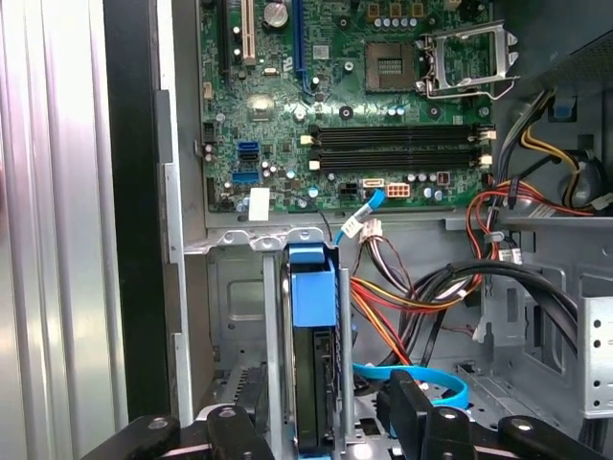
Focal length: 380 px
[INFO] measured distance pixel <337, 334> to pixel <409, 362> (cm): 10.6
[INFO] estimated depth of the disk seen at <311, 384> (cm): 18.9
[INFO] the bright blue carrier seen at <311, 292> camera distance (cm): 18.3
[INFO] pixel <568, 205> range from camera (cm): 31.3
